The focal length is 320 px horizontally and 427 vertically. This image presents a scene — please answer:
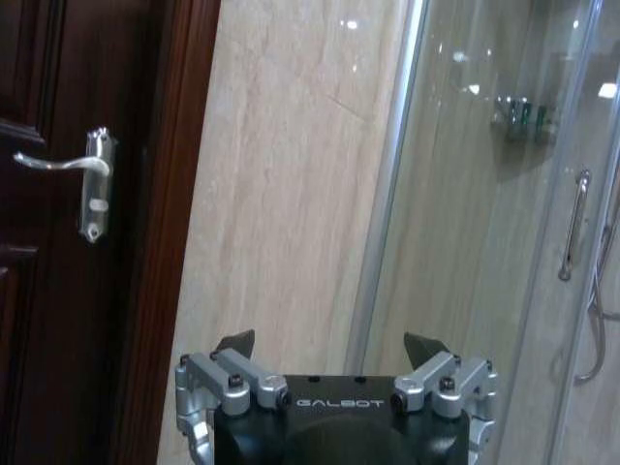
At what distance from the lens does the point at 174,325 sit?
55.2 cm

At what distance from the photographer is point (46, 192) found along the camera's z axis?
507 mm

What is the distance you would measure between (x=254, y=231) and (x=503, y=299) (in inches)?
20.96

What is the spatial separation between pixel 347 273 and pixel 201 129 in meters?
0.469

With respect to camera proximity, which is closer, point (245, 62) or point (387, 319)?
point (245, 62)

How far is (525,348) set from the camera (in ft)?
2.074

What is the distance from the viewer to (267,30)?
0.614 m

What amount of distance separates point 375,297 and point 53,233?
70.5 centimetres

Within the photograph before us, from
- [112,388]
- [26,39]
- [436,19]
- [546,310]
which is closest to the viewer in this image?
[26,39]

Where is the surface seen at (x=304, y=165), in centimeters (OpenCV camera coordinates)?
(-2.5, -11.8, 71.1)

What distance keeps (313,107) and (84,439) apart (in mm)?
676

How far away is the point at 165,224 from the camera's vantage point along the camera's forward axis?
1.707ft

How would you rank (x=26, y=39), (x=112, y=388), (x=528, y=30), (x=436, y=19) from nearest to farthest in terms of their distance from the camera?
1. (x=26, y=39)
2. (x=112, y=388)
3. (x=528, y=30)
4. (x=436, y=19)

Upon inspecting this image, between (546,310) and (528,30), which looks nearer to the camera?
(546,310)

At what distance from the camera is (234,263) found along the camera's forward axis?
632 millimetres

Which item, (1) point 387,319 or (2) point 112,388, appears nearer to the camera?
(2) point 112,388

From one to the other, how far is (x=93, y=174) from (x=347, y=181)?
20.92 inches

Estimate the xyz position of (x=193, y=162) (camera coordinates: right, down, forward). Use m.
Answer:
(-0.208, -0.092, 0.533)

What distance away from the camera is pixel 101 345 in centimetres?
58.3

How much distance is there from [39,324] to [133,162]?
0.832ft

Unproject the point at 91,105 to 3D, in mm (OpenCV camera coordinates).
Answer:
(-377, -163, 526)

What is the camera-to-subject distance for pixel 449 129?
789 millimetres

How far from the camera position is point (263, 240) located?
66.8 cm
